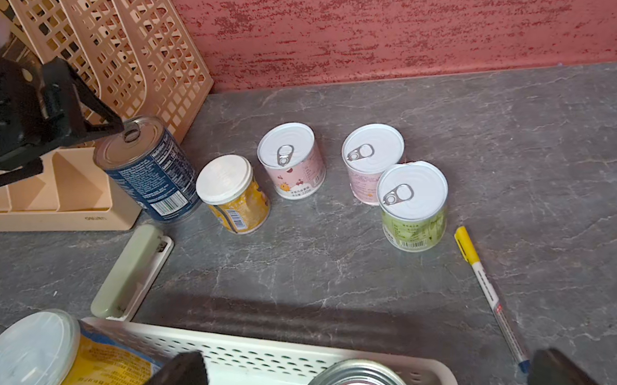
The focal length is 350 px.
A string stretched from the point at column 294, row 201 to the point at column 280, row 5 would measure 0.302 metres.
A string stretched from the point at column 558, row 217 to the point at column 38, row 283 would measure 0.651 metres.
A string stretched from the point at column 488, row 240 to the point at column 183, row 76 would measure 0.544 metres.
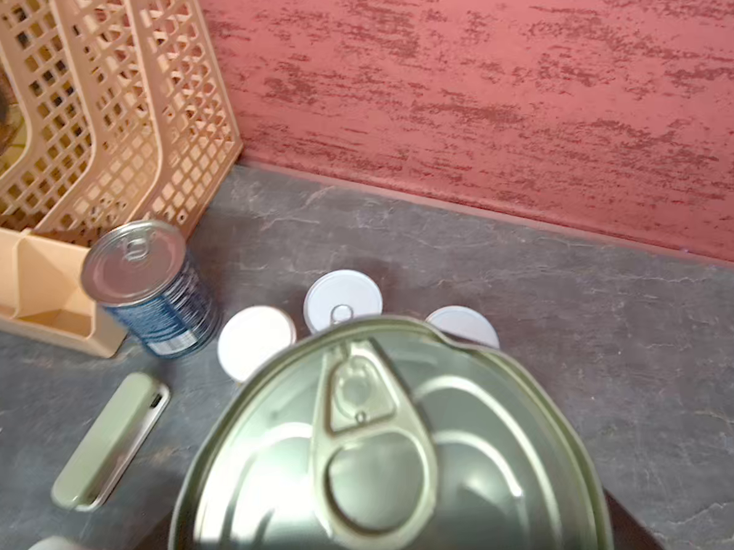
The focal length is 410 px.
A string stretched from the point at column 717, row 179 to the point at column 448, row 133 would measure 0.305 metres.
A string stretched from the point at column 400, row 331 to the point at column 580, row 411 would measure 0.403 metres.
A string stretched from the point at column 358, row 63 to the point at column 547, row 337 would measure 0.352 metres.
